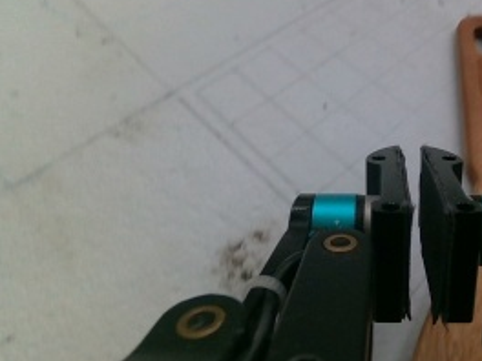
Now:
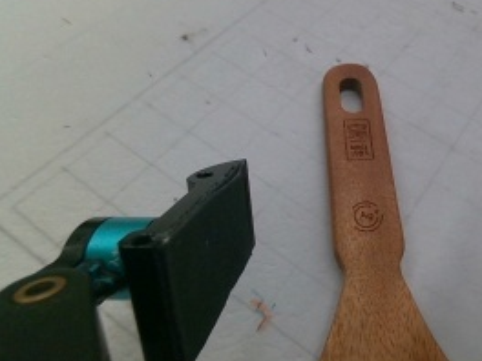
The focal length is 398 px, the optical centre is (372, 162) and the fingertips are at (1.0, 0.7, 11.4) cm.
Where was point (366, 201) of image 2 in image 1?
out of view
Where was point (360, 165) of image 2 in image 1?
out of view
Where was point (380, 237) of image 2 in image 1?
out of view
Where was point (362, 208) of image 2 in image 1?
out of view
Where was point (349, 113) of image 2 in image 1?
out of view
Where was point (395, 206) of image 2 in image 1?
out of view
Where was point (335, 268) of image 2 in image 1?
[467, 179]
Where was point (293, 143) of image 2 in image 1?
[427, 75]
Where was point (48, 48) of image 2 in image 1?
out of view
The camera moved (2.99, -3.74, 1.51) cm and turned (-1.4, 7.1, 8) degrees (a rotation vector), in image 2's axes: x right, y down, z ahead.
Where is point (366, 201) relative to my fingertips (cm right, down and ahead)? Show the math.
Same point in image 1: out of view, so can't triangulate
Depth ≈ 14.5 cm
Right of the camera = (x - centre x) * depth / focal length = (366 - 372) * 14.5 / 398 = -0.2 cm
Down from the camera = (y - centre y) * depth / focal length = (201 - 162) * 14.5 / 398 = 1.4 cm
Offset = (right, down, depth) - fingertips = (-0.2, 1.4, 14.5) - (1.0, 0.7, 11.4) = (-1.2, 0.7, 3.1) cm
Between the fingers? no
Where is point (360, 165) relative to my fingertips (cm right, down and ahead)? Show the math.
Same point in image 1: out of view, so can't triangulate
Depth ≈ 15.4 cm
Right of the camera = (x - centre x) * depth / focal length = (360 - 372) * 15.4 / 398 = -0.5 cm
Down from the camera = (y - centre y) * depth / focal length = (165 - 162) * 15.4 / 398 = 0.1 cm
Offset = (right, down, depth) - fingertips = (-0.5, 0.1, 15.4) - (1.0, 0.7, 11.4) = (-1.5, -0.6, 4.0) cm
Between the fingers? no
